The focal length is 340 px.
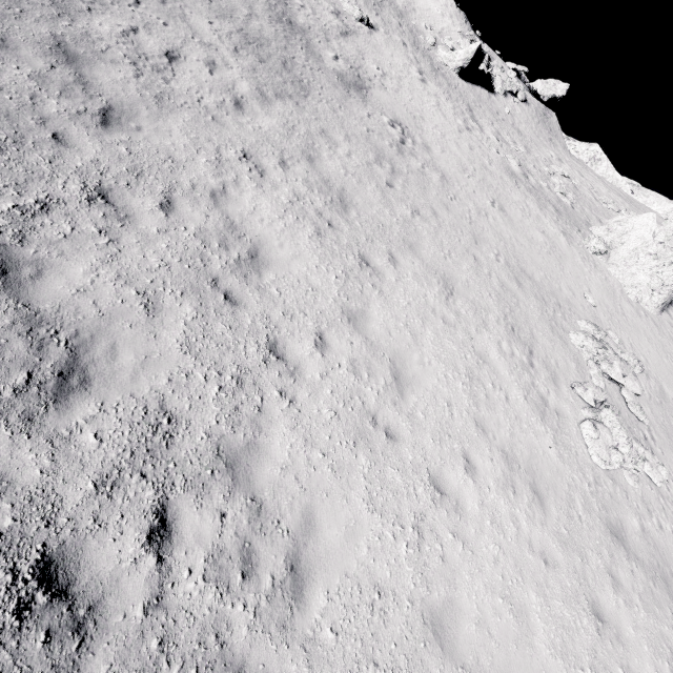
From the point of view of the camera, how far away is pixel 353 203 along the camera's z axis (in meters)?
10.5

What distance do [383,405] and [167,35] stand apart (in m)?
12.0

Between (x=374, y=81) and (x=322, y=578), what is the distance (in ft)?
68.6

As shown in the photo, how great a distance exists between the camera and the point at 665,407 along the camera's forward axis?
41.2 ft

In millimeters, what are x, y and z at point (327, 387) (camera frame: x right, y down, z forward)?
(-176, 1007, 6645)

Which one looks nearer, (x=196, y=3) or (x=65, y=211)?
(x=65, y=211)

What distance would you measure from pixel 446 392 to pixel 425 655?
4817mm

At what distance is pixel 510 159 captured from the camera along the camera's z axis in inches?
857

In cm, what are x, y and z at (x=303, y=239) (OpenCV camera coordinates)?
(-84, -246, 851)

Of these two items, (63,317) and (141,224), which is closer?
(63,317)

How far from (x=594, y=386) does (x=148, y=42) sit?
1628 cm

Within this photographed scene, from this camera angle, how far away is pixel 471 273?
11570mm

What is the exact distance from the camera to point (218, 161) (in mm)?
8320

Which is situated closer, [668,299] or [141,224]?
[141,224]

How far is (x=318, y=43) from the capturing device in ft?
52.4

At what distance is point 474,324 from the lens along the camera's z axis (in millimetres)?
10109

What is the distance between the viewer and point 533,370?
33.5 feet

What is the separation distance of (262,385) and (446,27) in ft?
125

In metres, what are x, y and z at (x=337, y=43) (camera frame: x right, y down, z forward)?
(0.03, -15.07, 17.31)

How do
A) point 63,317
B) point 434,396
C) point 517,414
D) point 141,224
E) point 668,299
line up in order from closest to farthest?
point 63,317
point 141,224
point 434,396
point 517,414
point 668,299

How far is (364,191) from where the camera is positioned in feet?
36.4

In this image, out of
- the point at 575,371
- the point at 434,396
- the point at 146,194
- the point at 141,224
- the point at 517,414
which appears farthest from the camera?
the point at 575,371

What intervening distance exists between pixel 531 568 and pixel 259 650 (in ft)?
18.0
